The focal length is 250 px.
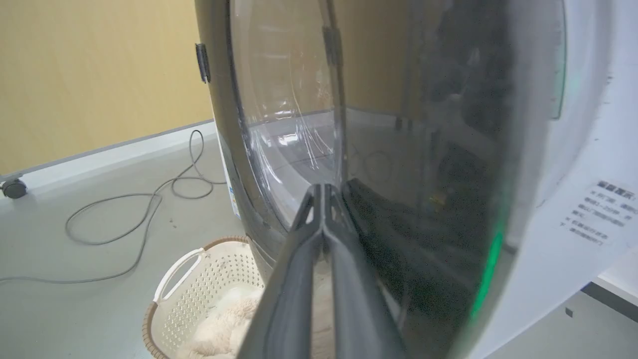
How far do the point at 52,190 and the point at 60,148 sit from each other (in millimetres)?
154

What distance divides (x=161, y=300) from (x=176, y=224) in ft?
1.234

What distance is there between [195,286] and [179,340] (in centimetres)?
9.5

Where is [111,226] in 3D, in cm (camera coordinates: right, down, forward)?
(-62.2, 14.6, 71.8)

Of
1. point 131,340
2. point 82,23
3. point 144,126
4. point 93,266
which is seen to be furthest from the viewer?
point 144,126

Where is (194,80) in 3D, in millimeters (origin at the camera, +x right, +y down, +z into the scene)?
(-516, -412, 1011)

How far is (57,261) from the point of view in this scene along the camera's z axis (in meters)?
0.605

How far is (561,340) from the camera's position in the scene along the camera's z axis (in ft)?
1.711

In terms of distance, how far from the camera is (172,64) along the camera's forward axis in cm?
92.4

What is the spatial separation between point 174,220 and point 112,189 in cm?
30.9

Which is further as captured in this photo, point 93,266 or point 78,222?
point 78,222

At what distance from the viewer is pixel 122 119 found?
898 millimetres

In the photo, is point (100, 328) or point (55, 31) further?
point (55, 31)

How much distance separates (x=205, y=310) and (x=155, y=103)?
828mm

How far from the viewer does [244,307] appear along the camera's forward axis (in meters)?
0.436

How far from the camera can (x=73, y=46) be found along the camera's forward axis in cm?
69.8

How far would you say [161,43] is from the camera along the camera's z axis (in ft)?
2.838

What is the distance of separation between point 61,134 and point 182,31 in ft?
1.805

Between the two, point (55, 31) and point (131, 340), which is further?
point (55, 31)

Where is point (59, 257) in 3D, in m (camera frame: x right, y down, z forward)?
(-0.690, 0.209, 0.615)

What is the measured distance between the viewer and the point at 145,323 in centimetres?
36.9

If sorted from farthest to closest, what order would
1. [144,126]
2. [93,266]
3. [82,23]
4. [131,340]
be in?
[144,126], [82,23], [93,266], [131,340]

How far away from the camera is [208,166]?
3.224 feet
